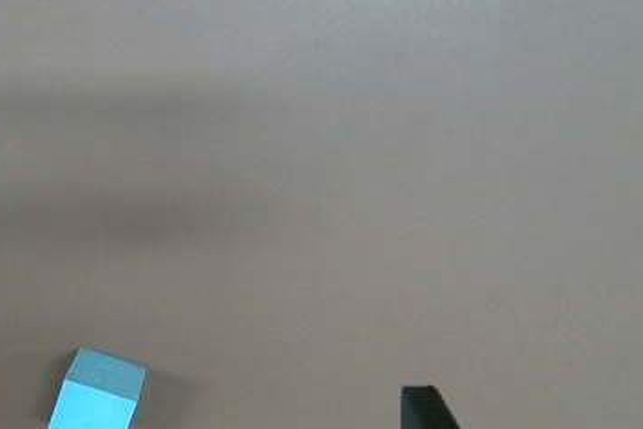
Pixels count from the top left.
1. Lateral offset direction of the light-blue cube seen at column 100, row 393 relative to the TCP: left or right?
left
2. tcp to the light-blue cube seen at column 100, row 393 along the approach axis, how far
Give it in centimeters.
approx. 37.8 cm
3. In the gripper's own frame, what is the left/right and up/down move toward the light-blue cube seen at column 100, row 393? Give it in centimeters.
left 10.0 cm / down 18.7 cm
